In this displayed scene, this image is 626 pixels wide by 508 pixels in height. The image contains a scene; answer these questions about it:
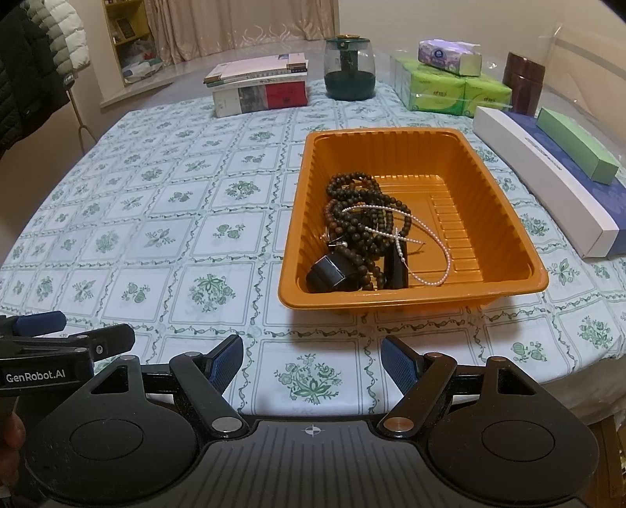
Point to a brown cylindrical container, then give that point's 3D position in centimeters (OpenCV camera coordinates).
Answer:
[522, 84], at (51.3, -45.5, 46.2)

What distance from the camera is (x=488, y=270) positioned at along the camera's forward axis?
243 millimetres

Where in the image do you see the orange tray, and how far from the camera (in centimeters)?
(438, 154), 34.1 centimeters

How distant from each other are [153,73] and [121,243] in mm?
1965

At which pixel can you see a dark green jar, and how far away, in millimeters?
(349,68), 544 millimeters

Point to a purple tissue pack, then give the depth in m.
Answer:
[449, 56], 0.469 m

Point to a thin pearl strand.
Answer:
[398,245]

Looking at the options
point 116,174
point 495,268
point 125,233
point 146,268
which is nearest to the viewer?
point 495,268

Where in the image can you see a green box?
(577, 150)

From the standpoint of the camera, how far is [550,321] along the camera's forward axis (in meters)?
0.213

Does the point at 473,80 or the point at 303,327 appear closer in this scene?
the point at 303,327

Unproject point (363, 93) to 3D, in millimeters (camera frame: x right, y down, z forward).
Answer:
(117, -408, 577)

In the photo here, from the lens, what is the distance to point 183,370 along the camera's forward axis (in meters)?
0.077

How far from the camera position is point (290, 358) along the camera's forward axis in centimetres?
22.9

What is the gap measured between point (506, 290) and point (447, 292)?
0.153 ft

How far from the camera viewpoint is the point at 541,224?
0.300m

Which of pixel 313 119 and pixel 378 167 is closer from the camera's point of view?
pixel 378 167

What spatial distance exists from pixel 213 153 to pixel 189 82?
736 millimetres

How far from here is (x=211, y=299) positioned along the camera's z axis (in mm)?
271

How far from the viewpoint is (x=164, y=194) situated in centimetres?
39.6

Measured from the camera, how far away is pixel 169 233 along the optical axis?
1.116 feet

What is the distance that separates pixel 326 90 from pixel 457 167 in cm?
44.9

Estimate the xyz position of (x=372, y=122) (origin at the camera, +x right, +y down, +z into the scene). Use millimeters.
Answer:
(111, -274, 486)
